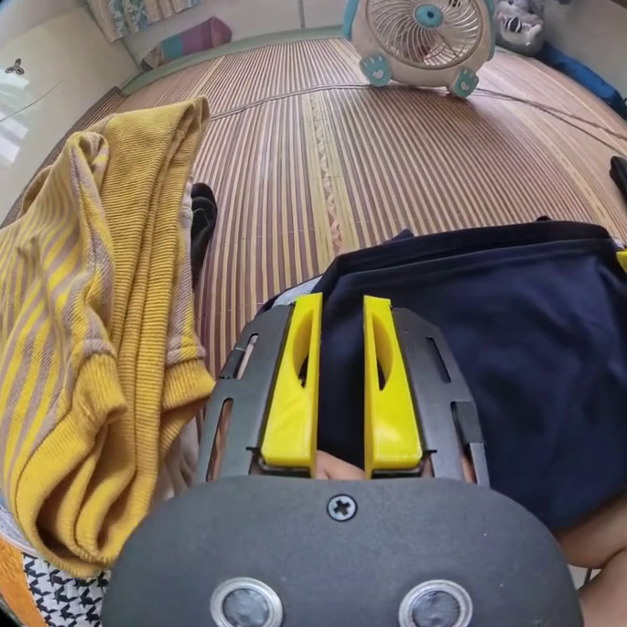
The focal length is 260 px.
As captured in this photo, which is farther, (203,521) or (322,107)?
(322,107)

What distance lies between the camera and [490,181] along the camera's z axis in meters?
0.267

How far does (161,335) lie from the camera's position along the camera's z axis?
0.135m

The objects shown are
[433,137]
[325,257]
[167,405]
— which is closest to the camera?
[167,405]

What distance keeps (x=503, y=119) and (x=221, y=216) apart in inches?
21.57

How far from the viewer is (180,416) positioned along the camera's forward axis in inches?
5.30

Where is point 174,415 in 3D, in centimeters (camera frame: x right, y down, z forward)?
(-8.2, 5.8, 13.3)

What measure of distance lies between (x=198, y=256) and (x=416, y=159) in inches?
11.82

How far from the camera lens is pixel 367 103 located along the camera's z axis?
0.366m

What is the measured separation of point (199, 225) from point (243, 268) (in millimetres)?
74

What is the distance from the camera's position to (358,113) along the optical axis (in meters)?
0.353

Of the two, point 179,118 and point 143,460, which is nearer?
point 143,460

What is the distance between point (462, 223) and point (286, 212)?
0.199m

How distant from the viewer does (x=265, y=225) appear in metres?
0.276

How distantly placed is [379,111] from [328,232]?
0.293 meters

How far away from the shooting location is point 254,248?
266 mm

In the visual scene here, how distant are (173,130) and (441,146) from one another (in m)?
0.345

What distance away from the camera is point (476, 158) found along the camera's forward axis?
28.6 cm

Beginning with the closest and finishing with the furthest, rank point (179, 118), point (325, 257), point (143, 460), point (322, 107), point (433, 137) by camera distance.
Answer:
1. point (143, 460)
2. point (179, 118)
3. point (325, 257)
4. point (433, 137)
5. point (322, 107)

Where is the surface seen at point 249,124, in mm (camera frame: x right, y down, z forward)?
(-123, -330, 380)

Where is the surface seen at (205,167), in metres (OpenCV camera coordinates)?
(-0.174, -0.224, 0.348)

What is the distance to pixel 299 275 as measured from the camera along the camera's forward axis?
0.813ft

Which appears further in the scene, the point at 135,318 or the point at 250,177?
the point at 250,177
